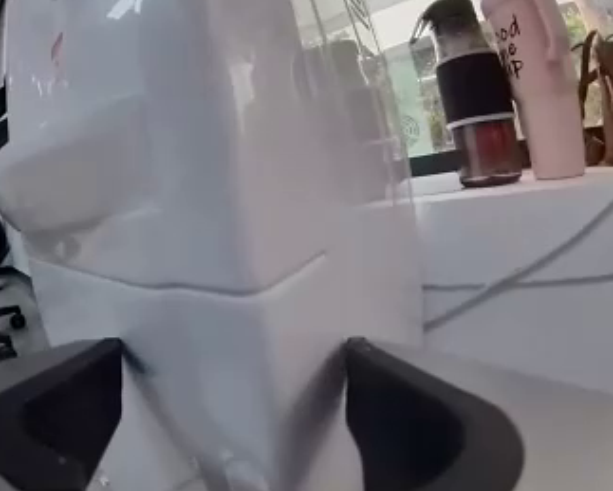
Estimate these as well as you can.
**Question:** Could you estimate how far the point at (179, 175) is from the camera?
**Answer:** 6.1 cm or so.

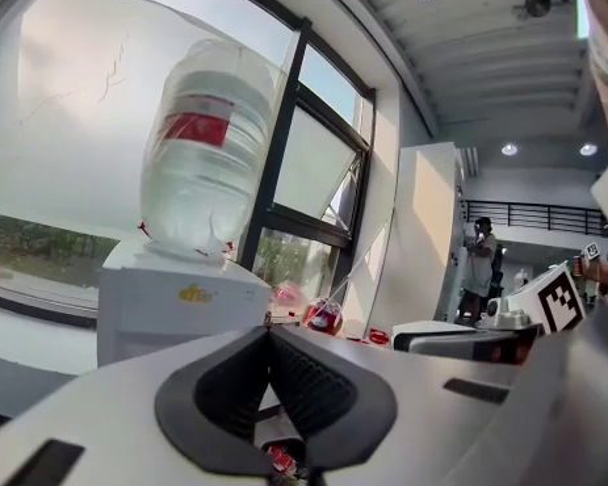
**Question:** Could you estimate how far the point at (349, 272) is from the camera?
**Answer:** 155.4 cm or so.

